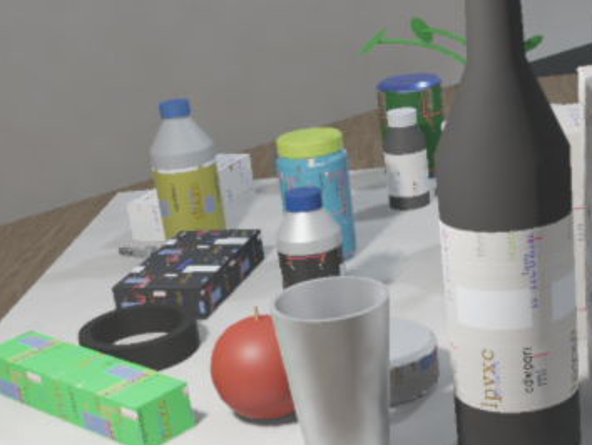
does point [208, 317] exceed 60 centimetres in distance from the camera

Yes

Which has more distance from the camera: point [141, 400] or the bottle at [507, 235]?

The farther one is point [141, 400].

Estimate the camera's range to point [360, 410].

Around 64.1 centimetres.

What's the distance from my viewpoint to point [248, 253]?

Maybe 104.2 centimetres.

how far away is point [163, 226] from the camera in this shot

About 114.2 centimetres from the camera.

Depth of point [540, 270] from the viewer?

Point [540, 270] sits about 61.2 centimetres away.

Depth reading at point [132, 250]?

113.3 centimetres from the camera.

